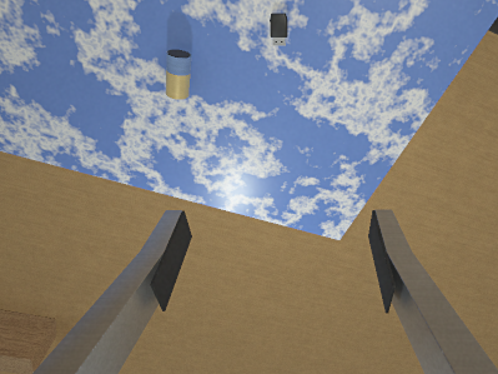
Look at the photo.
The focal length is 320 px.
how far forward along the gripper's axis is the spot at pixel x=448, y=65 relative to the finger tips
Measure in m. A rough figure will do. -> 0.28 m.
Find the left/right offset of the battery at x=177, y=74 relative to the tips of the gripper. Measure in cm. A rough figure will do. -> 13 cm left.
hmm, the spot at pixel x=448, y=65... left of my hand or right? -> Right.
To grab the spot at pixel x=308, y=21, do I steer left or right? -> Right.
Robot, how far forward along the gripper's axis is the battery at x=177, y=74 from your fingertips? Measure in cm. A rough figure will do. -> 24 cm.
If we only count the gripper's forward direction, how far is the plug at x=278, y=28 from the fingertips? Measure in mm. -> 267 mm.
